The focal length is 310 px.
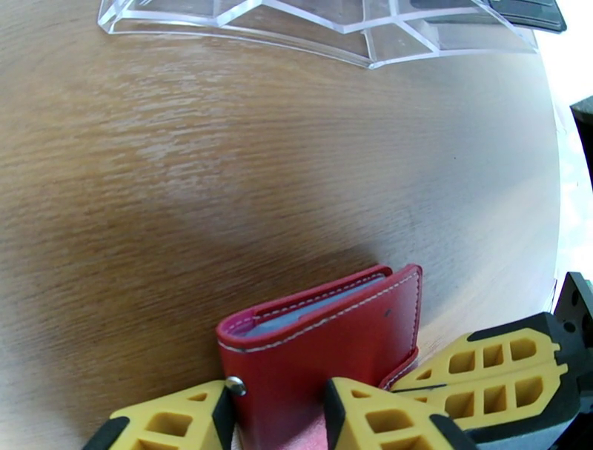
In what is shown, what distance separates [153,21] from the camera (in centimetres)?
6.2

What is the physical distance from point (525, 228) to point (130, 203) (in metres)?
0.285

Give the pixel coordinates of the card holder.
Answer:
[334,333]

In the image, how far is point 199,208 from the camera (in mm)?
77

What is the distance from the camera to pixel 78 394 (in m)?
0.064

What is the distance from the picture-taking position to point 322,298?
0.094m

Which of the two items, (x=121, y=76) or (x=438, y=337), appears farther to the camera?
(x=438, y=337)

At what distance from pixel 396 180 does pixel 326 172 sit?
0.033 m

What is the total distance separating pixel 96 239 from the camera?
2.55 inches

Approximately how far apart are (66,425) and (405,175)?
0.149 meters

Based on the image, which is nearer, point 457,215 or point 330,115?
point 330,115

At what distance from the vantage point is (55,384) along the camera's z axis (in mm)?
60

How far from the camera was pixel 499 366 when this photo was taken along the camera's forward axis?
79 millimetres

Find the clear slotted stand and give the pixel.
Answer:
[296, 22]

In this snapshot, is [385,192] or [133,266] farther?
[385,192]

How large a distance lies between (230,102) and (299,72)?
0.081 ft

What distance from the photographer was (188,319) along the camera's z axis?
7.9 cm

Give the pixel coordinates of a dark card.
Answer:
(519, 12)

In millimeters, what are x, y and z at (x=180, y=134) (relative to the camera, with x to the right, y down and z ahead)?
(-26, -24, 72)

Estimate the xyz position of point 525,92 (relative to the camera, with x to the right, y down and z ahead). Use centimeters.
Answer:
(23.1, -13.4, 20.0)
